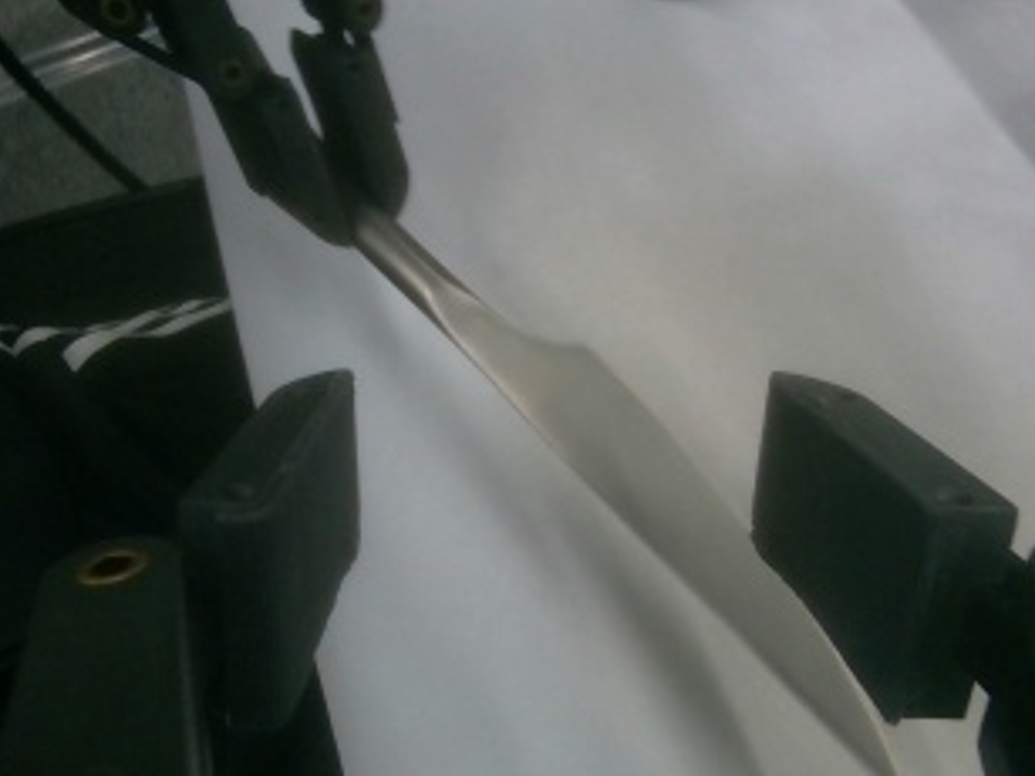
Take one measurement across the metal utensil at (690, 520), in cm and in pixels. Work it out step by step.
Physical size ≈ 15.3 cm
Edge pixels: (400, 226), (857, 689)
Apparent size = √((857 − 400)² + (689 − 226)²) = 651 px
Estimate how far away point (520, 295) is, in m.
0.21
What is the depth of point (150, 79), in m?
1.14
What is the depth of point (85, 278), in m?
0.35
